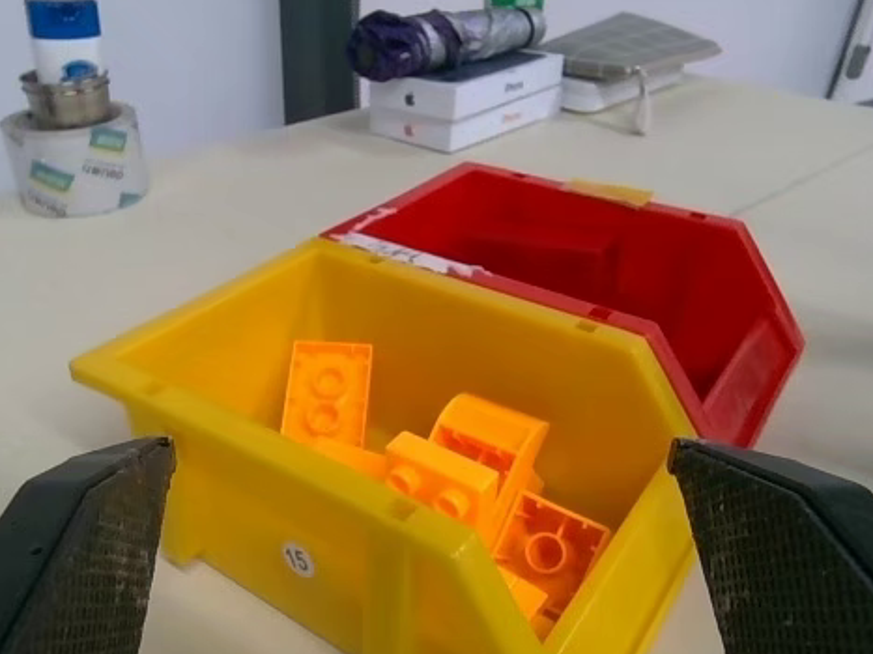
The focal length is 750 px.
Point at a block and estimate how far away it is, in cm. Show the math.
Location: (328, 370)
Opposite edges: (287, 388), (366, 397)
Size in pixels = √((366 − 287)² + (397 − 388)²) = 80 px
Physical size ≈ 3.0 cm
Depth = focal length × physical size ÷ size in pixels = 750 × 3.0 ÷ 80 = 28.1 cm
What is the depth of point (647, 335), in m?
0.229
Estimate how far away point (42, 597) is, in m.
0.063
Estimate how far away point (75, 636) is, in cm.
6.9
